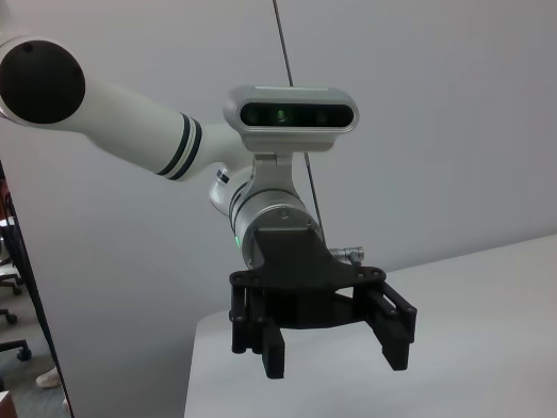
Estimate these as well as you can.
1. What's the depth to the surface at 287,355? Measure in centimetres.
about 66.1 cm
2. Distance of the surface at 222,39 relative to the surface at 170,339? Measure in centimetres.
about 40.5 cm
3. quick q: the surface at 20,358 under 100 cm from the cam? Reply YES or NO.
NO
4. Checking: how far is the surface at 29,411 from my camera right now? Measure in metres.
about 2.337 m
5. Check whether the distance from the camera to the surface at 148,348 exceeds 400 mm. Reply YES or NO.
YES
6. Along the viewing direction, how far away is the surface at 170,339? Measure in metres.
about 0.881 m
